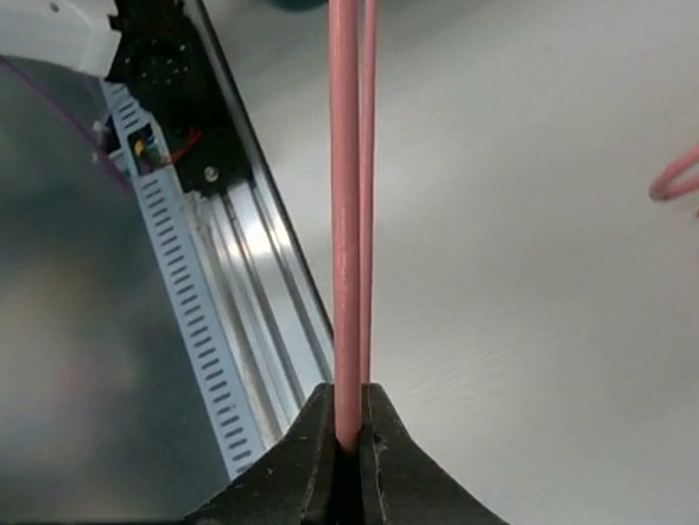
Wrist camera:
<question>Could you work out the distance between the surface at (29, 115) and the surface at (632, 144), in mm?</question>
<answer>About 617 mm.</answer>
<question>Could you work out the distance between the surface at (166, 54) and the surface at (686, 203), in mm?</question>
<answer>About 439 mm.</answer>
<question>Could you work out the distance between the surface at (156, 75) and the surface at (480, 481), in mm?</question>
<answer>About 426 mm.</answer>
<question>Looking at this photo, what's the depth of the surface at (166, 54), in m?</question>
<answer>About 0.558 m from the camera.</answer>
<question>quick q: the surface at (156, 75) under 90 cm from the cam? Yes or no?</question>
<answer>Yes</answer>
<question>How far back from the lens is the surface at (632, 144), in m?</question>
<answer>Somewhere near 0.549 m.</answer>
